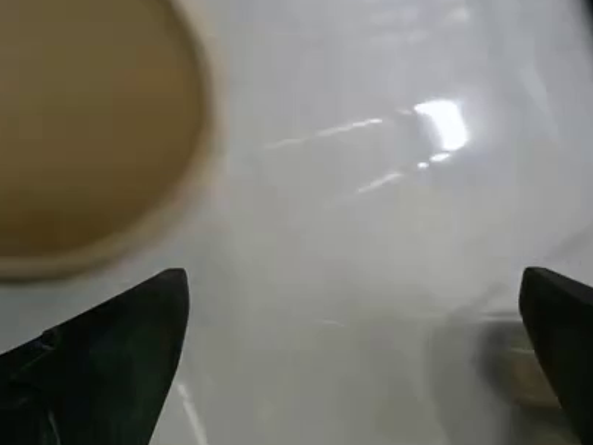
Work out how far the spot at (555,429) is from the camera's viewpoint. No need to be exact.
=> 226 mm
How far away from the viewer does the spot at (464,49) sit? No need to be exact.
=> 285 mm
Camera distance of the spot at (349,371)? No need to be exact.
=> 219 mm
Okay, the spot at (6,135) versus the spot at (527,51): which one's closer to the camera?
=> the spot at (6,135)
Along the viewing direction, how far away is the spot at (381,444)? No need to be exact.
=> 223 mm
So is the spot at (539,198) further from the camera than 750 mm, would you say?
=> no
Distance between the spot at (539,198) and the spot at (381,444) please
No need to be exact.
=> 188 mm
